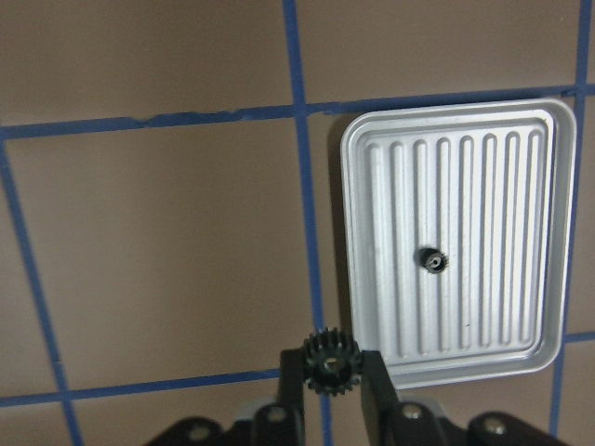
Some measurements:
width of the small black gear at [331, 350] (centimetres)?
1.9cm
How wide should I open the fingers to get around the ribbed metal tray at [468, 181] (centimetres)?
20.0cm
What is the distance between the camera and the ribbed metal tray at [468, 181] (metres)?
0.374m
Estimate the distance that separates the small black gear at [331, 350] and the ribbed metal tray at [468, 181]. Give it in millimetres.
274mm
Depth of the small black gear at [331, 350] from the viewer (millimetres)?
148mm
